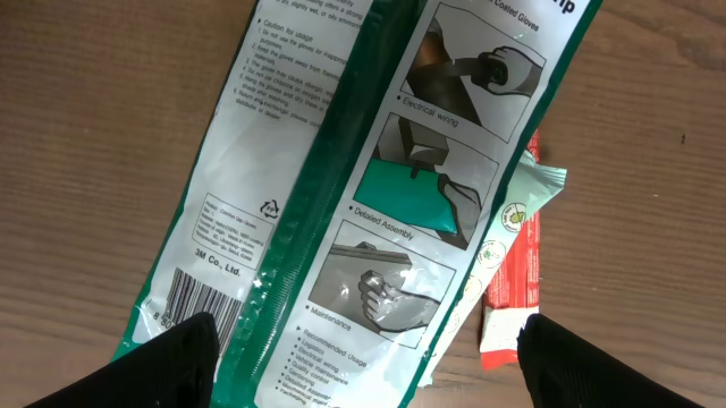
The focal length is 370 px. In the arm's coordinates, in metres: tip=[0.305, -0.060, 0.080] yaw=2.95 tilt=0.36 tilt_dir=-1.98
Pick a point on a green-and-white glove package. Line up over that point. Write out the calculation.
Green-and-white glove package: at (374, 204)
Spot straight below the gripper: (352, 271)
Gap right in the picture: about 0.009 m
Gap up in the picture: about 0.028 m
Picture right, in the arm's axes = (cos(yaw), sin(yaw)) = (cos(2.95), sin(2.95)) = (-0.982, 0.190)
Picture up, in the arm's axes = (-sin(yaw), cos(yaw)) = (-0.190, -0.982)
Move = gap right * picture right + gap up * picture up = 0.009 * (-0.982, 0.190) + 0.028 * (-0.190, -0.982) = (-0.014, -0.026) m
Goal = tip + move = (0.305, -0.060) + (-0.014, -0.026) = (0.291, -0.086) m
Length of the move = sqrt((-0.014)^2 + (-0.026)^2) = 0.030 m
Already lined up (within 0.02 m)? 0.030 >= 0.02, so no
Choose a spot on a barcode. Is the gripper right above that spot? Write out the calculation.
Barcode: at (204, 300)
Spot straight below the gripper: (352, 271)
Gap right in the picture: about -0.066 m
Gap up in the picture: about -0.017 m
Picture right, in the arm's axes = (cos(yaw), sin(yaw)) = (cos(2.95), sin(2.95)) = (-0.982, 0.190)
Picture up, in the arm's axes = (-sin(yaw), cos(yaw)) = (-0.190, -0.982)
Move = gap right * picture right + gap up * picture up = -0.066 * (-0.982, 0.190) + (-0.017) * (-0.190, -0.982) = (0.068, 0.004) m
Goal = tip + move = (0.305, -0.060) + (0.068, 0.004) = (0.373, -0.056) m
Length of the move = sqrt(0.068^2 + 0.004^2) = 0.068 m
Lined up (within 0.02 m)? 0.068 >= 0.02, so no
